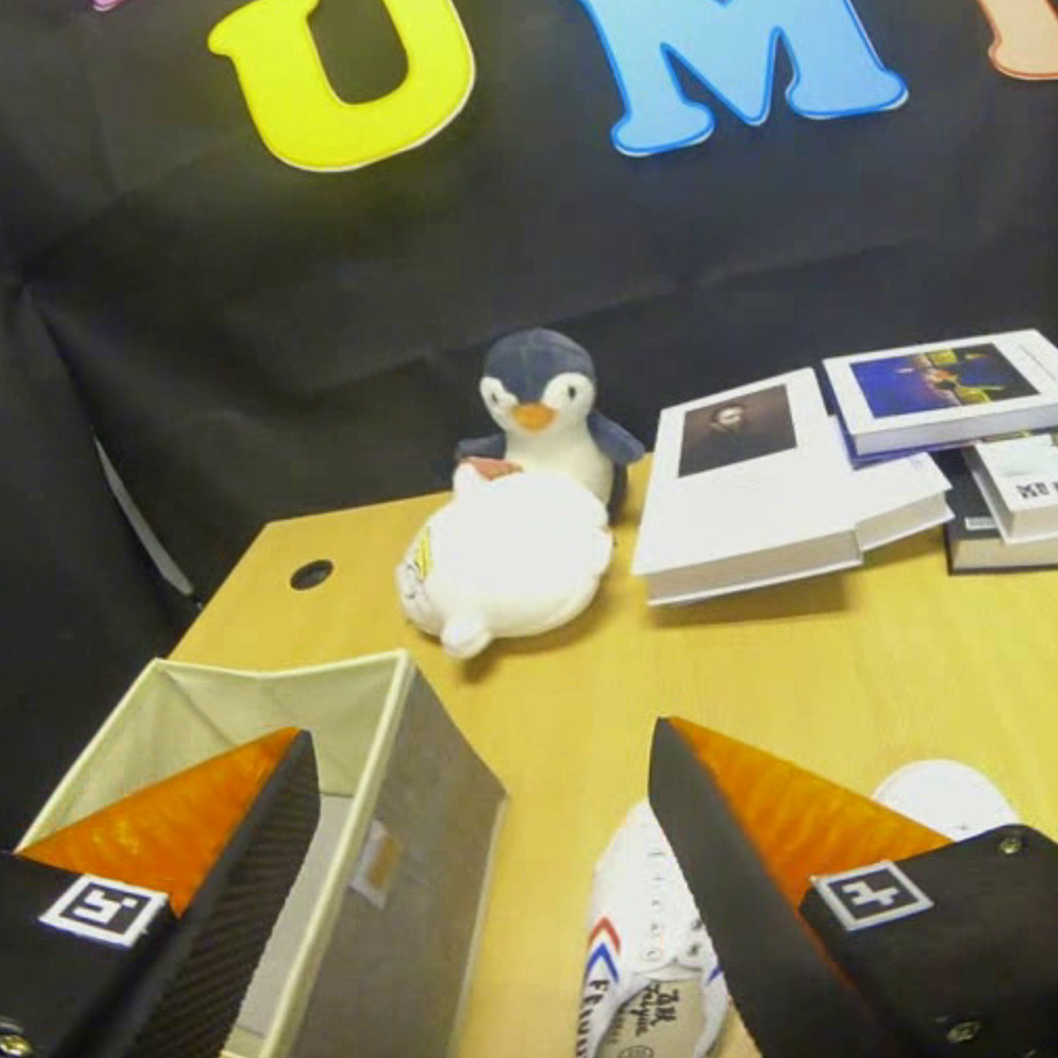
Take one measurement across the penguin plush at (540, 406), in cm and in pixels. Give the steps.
Physical size ≈ 16.1 cm
Edges: (481, 383), (644, 448)
Apparent size = √((644 - 481)² + (448 - 383)²) = 175 px
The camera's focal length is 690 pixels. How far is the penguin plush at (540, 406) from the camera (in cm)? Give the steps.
Distance from the camera = focal length · physical size / apparent size = 690 · 16.1 / 175 = 63.5 cm
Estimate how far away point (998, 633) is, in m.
0.360
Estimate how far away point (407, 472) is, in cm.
94.0
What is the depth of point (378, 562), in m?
0.752
